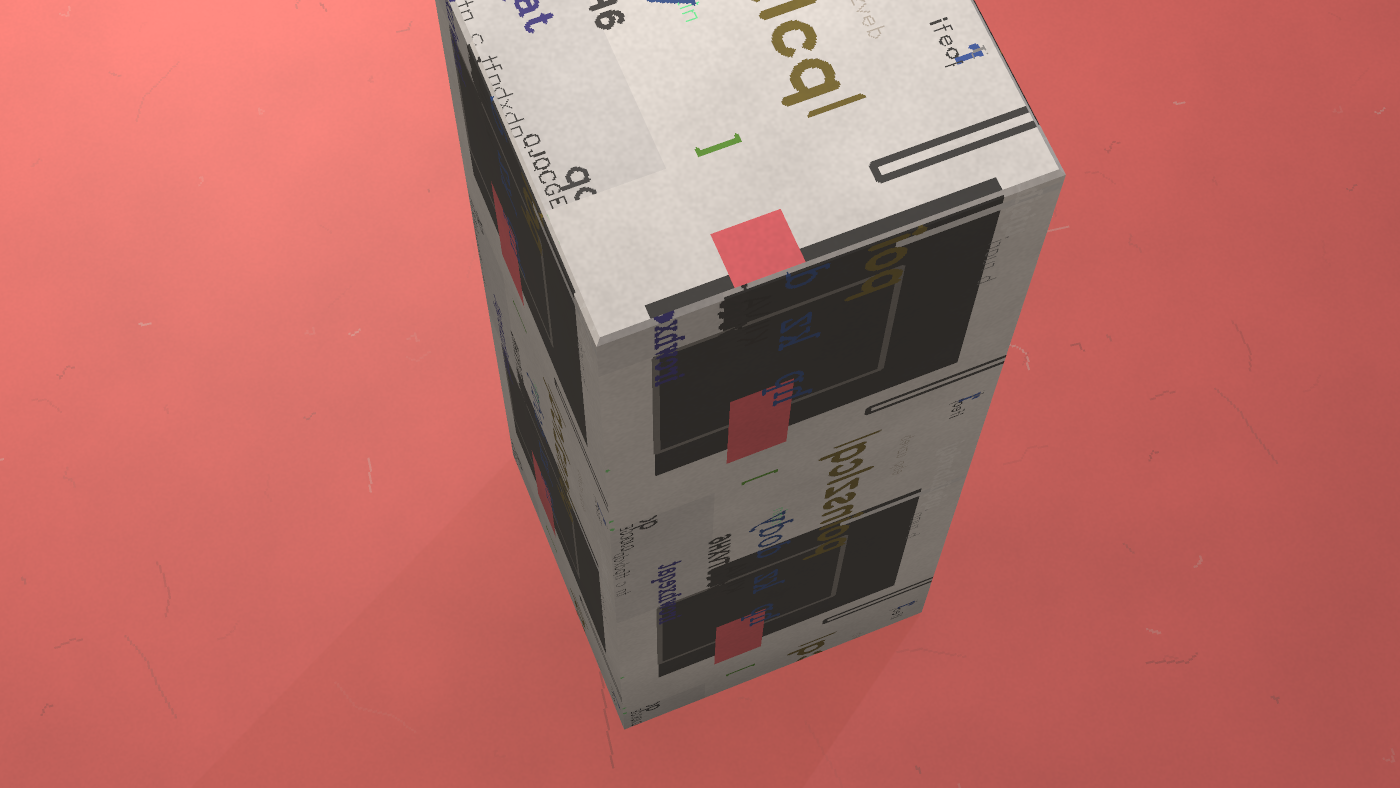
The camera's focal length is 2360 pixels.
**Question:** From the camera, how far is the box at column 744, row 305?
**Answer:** 32.1 cm

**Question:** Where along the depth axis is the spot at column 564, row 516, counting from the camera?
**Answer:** 45.5 cm

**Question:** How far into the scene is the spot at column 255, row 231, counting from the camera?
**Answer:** 54.6 cm

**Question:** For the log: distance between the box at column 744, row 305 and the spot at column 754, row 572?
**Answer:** 12.3 cm

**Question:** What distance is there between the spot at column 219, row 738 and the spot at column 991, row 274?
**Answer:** 22.9 cm

